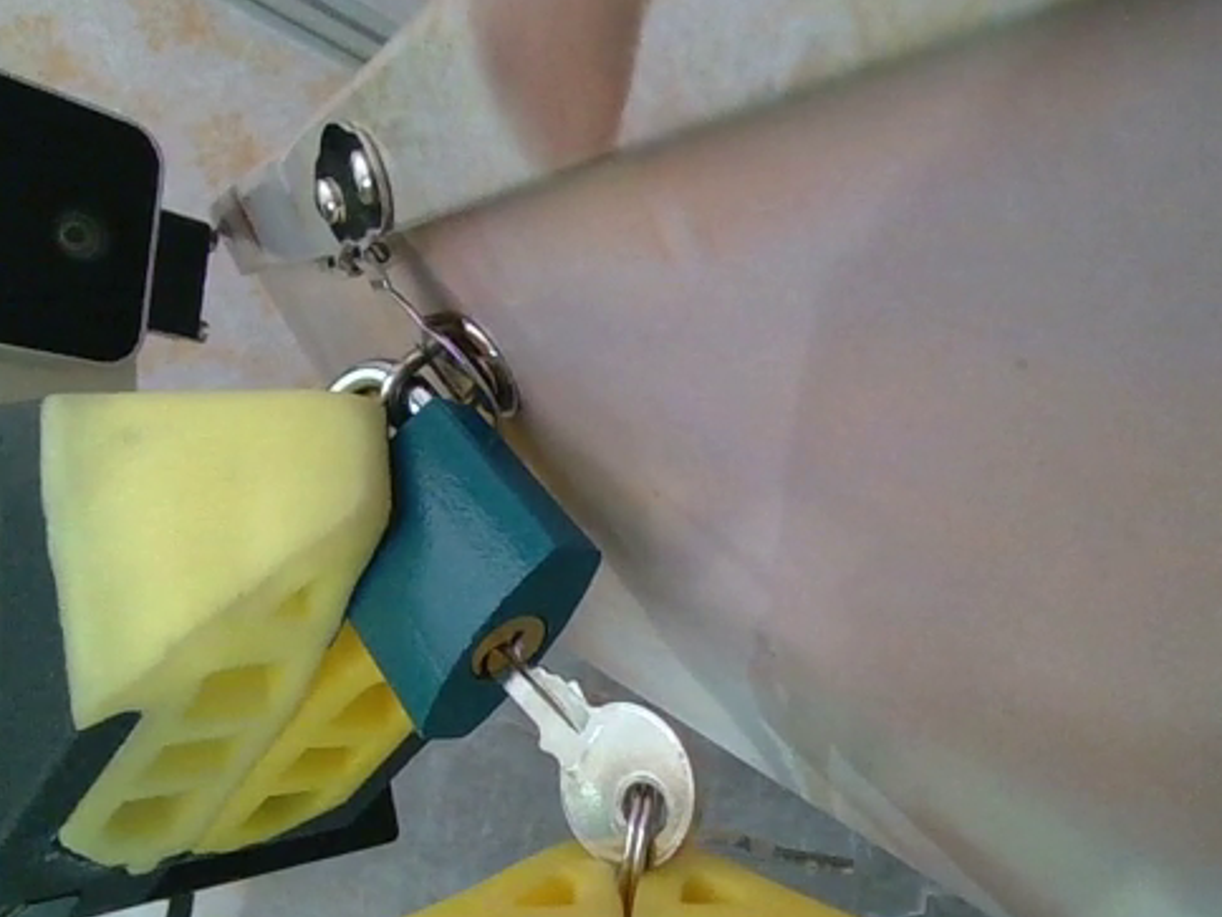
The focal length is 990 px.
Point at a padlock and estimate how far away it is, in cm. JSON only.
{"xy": [480, 574], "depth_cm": 9.0}
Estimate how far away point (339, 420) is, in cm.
9.7
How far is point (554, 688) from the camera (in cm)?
9.3
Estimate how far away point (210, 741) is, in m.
0.109
